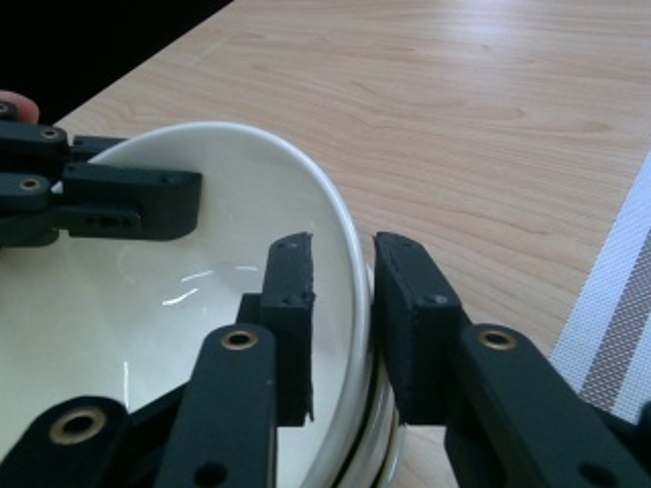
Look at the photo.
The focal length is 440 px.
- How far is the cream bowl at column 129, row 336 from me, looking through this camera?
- That's 16.5cm.
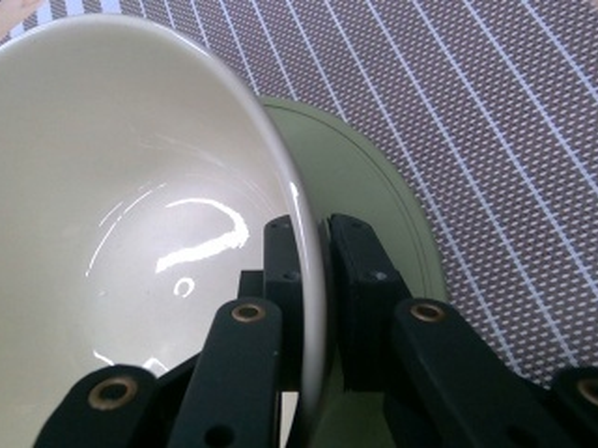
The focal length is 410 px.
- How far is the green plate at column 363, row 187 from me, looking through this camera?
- That's 13.0cm.
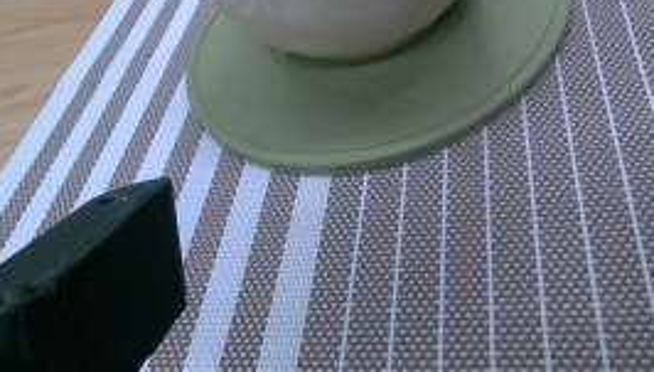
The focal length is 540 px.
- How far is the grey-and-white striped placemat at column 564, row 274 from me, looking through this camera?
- That's 13.2cm.
